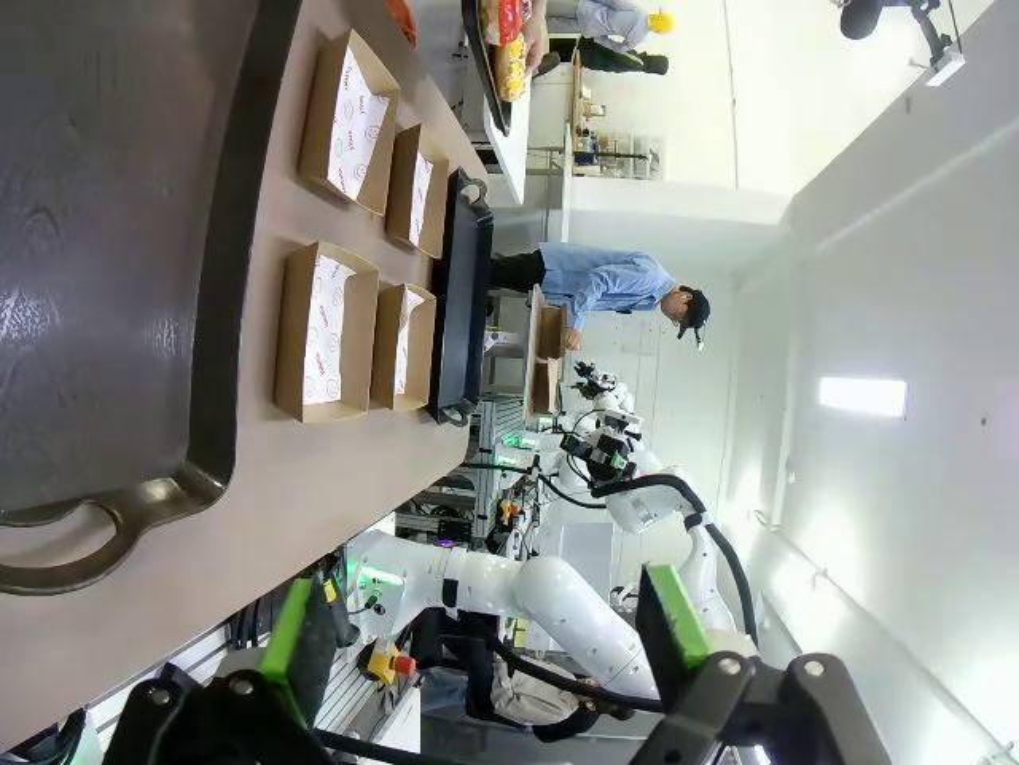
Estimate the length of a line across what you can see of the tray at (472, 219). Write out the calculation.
Actual span ≈ 40.6 cm
Edges: (448, 422), (469, 177)
Span in the image = √((469 − 448)² + (422 − 177)²) = 246 px
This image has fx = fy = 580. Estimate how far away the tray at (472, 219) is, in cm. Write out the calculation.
Depth = focal length × actual span / span in the image = 580 × 40.6 / 246 = 95.7 cm
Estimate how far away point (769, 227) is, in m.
4.21
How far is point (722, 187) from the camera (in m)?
4.22
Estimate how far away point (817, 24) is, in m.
3.78
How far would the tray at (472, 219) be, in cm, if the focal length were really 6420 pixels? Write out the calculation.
Depth = focal length × actual span / span in the image = 6420 × 40.6 / 246 = 1059.6 cm
